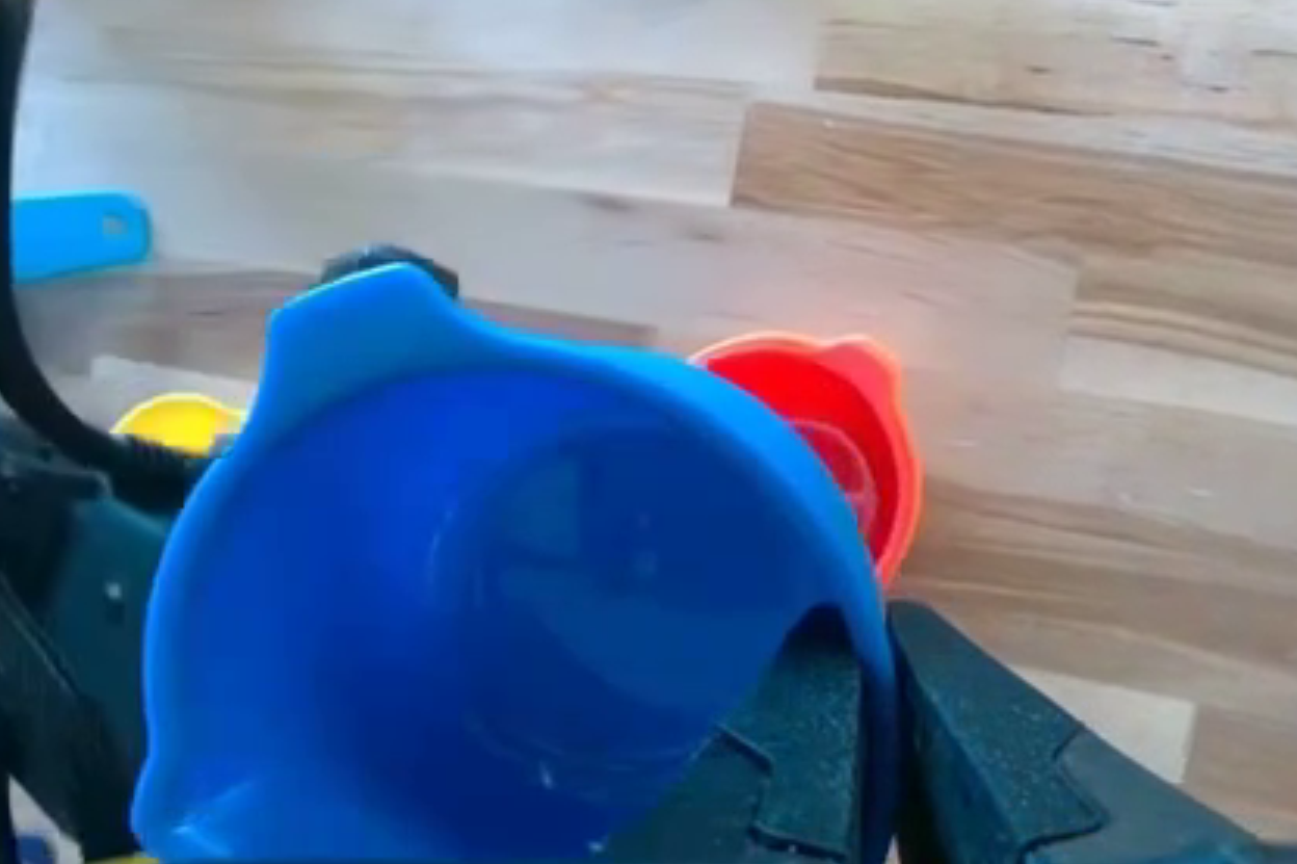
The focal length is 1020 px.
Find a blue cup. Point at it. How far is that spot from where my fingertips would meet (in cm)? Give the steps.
Where the fingertips would meet: at (876, 645), depth: about 10.9 cm
Blue cup: at (512, 538), depth: about 13.0 cm
Ahead = object depth - fingertip depth = 13.0 - 10.9 = 2.1 cm
Right of the fingertips: about -4.5 cm
Down from the fingertips: about -1.0 cm
Total distance = sqrt(ahead^2 + right^2 + down^2) = sqrt(2.1^2 + (-4.5)^2 + (-1.0)^2) = 5.1 cm
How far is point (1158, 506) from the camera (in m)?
0.31
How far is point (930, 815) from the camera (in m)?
0.08
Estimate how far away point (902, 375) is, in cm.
33.2
